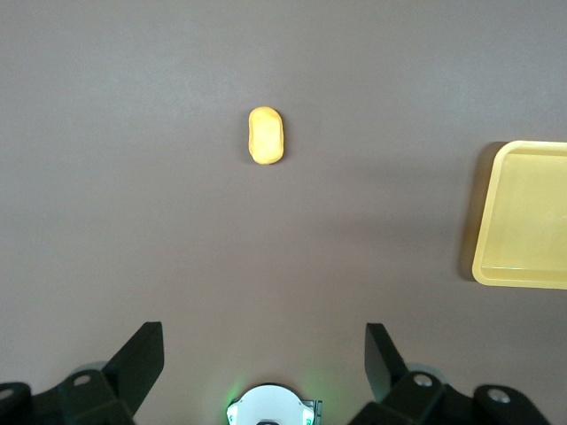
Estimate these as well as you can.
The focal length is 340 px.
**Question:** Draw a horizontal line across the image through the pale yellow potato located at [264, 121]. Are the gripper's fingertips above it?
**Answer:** no

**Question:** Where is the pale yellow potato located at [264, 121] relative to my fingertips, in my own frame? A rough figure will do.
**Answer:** 24 mm left / 176 mm up / 388 mm forward

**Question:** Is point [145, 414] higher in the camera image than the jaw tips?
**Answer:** no

